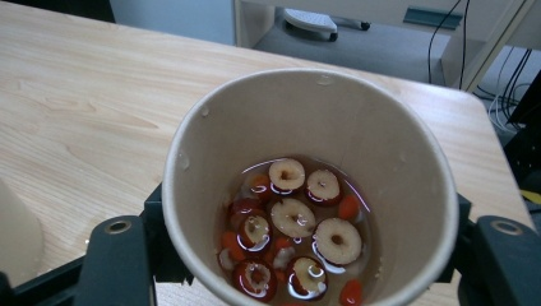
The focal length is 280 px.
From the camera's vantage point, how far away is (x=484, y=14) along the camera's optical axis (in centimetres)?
104.8

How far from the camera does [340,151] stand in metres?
0.121

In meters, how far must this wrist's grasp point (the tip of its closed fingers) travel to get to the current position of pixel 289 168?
0.012

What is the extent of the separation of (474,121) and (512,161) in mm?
1062

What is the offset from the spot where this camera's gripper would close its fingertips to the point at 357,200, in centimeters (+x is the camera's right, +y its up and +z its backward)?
(2.8, -1.3, -0.2)

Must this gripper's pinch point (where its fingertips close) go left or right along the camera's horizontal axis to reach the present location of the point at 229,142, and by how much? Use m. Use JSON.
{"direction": "left", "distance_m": 0.024}

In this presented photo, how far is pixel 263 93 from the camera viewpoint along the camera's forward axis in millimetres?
104

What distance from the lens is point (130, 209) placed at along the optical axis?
0.196m

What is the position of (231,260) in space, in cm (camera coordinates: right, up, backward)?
(-1.3, -3.6, -9.1)

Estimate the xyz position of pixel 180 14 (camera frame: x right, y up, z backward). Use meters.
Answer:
(-0.474, 0.736, -1.467)

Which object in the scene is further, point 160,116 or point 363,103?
point 160,116

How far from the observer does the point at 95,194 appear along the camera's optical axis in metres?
0.203

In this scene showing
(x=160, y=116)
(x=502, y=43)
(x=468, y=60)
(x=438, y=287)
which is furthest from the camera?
(x=468, y=60)

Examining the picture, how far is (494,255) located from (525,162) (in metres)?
1.318

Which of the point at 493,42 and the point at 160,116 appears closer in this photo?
the point at 160,116

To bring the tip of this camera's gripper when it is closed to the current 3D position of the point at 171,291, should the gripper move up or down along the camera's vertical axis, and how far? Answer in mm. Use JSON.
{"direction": "down", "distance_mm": 74}

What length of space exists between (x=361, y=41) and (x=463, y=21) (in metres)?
0.744

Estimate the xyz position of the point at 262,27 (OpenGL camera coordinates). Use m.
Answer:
(-0.047, 0.780, -1.716)

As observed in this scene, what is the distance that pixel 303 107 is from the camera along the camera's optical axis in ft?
0.370

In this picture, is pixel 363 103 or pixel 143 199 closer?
pixel 363 103

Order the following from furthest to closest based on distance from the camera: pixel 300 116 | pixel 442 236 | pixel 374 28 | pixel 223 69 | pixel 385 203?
pixel 374 28 > pixel 223 69 > pixel 300 116 > pixel 385 203 > pixel 442 236

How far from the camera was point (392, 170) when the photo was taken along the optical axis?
9.3 cm

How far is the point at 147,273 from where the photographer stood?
5.2 centimetres

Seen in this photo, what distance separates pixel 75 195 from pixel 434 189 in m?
0.227

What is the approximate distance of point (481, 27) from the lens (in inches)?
42.38

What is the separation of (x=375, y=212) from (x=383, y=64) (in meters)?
1.678
